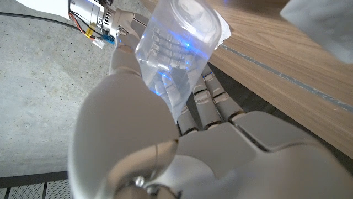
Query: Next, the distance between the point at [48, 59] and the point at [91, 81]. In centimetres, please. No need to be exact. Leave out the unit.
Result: 23
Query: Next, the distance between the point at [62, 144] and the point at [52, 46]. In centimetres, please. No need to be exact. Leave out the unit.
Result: 74
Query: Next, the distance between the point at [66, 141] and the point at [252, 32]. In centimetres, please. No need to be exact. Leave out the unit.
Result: 137
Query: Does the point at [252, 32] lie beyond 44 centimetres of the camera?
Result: No.
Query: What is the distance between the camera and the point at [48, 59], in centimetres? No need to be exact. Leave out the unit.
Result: 68
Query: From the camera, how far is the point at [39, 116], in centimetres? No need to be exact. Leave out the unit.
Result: 82
